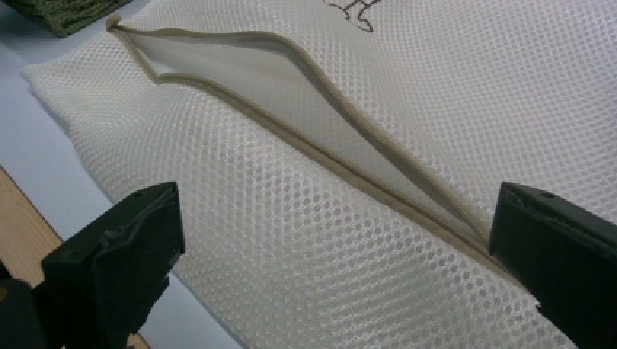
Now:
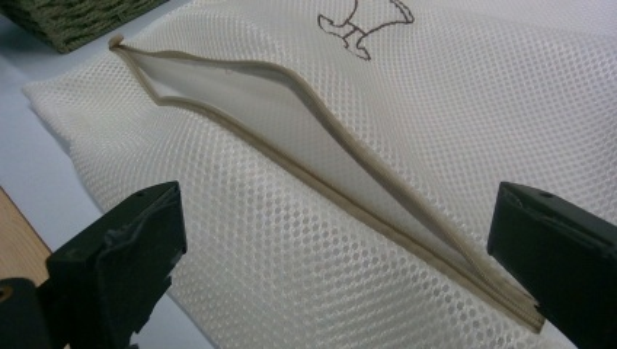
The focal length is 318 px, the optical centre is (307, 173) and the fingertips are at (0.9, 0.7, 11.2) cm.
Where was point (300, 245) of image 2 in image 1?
[301, 216]
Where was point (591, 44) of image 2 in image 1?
[606, 7]
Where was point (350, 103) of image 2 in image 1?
[351, 72]
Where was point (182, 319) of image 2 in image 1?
[183, 293]
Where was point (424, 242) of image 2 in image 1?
[429, 212]
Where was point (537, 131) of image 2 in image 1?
[548, 100]
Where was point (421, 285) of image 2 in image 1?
[426, 255]
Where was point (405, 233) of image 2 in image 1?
[409, 203]
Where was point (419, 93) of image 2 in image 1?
[424, 65]
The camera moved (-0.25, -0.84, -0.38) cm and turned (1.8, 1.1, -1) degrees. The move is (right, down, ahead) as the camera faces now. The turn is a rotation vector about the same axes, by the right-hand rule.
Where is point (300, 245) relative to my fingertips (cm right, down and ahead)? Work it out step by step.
In image 1: (301, 216)
Lens distortion: small
With the camera's turn undone = (301, 216) rotated by (-1.8, -1.1, 1) degrees = (294, 226)
Parallax in y = 226 - 245 = -19 px
Pixels from centre = 226 - 173 = 53 px
Depth = (focal length · move down - pixels from centre · move ahead) / parallax = (318 · (-0.84) - 53 · (-0.38)) / (-19) = (-267.12 - (-20.14)) / (-19) = -246.98 / (-19) = 13.0 cm
Right of the camera = (x - centre x) · depth / focal length = (300 - 307) · 13.0 / 318 = -0.3 cm
Down from the camera = (y - centre y) · depth / focal length = (245 - 173) · 13.0 / 318 = 2.9 cm
From the fingertips = (right, down, depth) - fingertips = (-0.3, 2.9, 13.0) - (0.9, 0.7, 11.2) = (-1.2, 2.2, 1.8) cm
Between the fingers? no
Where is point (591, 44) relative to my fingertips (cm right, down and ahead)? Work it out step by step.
In image 1: (606, 7)
Lens distortion: small
With the camera's turn undone = (606, 7) rotated by (-1.8, -1.1, 1) degrees = (593, 27)
Parallax in y = 27 - 44 = -17 px
Pixels from centre = 27 - 173 = -146 px
Depth = (focal length · move down - pixels from centre · move ahead) / parallax = (318 · (-0.84) - (-146) · (-0.38)) / (-17) = (-267.12 - 55.48) / (-17) = -322.6 / (-17) = 19.0 cm
Right of the camera ≈ 17.1 cm
Down from the camera ≈ -7.8 cm
From the fingertips = (right, down, depth) - fingertips = (17.1, -7.8, 19.0) - (0.9, 0.7, 11.2) = (16.2, -8.5, 7.8) cm
Between the fingers? no
